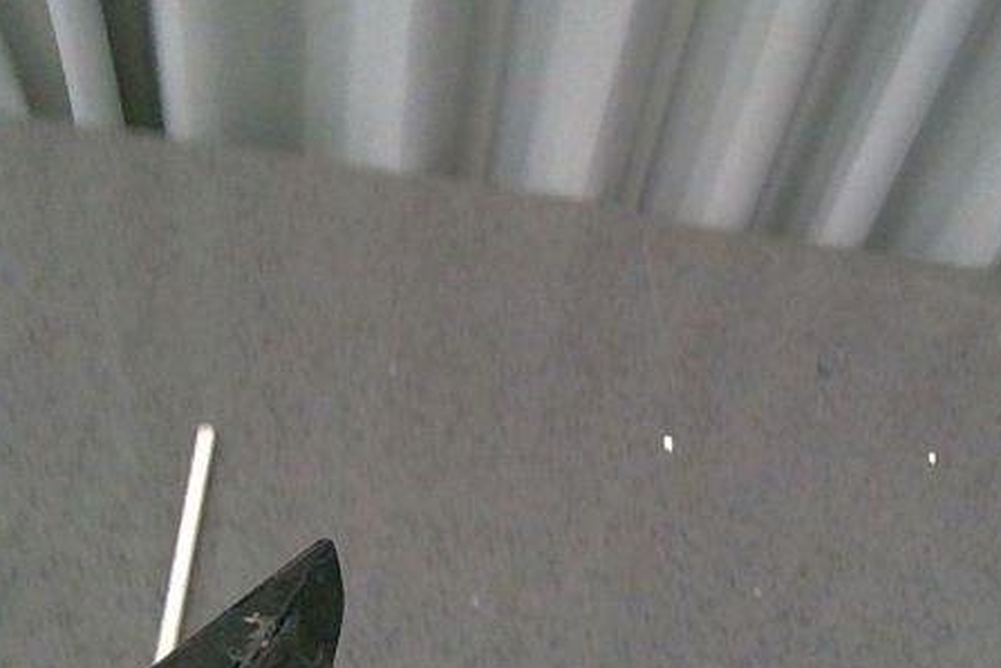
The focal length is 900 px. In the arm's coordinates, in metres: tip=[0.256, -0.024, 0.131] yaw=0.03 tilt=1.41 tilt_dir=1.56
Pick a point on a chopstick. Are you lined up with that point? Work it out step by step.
Chopstick: at (184, 539)
Going straight down, the gripper lands: below the picture
Error right in the picture ≈ -0.137 m
Error up in the picture ≈ 0.176 m
Picture right, in the arm's axes = (cos(yaw), sin(yaw)) = (cos(0.03), sin(0.03)) = (1.000, 0.030)
Picture up, in the arm's axes = (-sin(yaw), cos(yaw)) = (-0.030, 1.000)
Move = error right × picture right + error up × picture up = -0.137 × (1.000, 0.030) + 0.176 × (-0.030, 1.000) = (-0.142, 0.172) m
Goal = tip + move = (0.256, -0.024) + (-0.142, 0.172) = (0.114, 0.148) m
Length of the move = √((-0.142)² + 0.172²) = 0.223 m
Lined up (within 0.02 m)? 0.223 ≥ 0.02, so no
